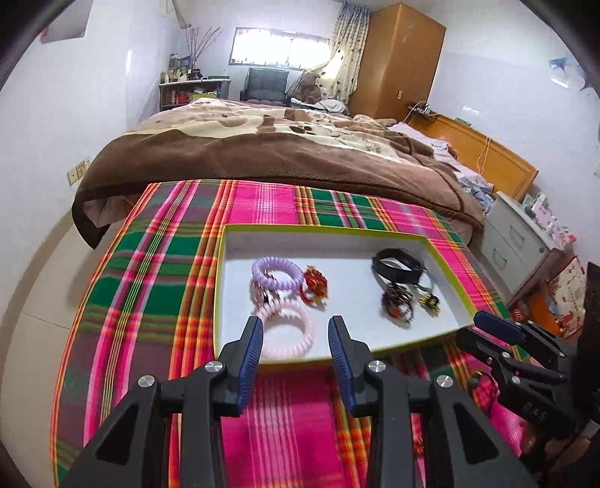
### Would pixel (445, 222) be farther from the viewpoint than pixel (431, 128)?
No

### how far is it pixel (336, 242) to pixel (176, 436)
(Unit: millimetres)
259

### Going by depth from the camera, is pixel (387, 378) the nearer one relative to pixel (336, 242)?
Yes

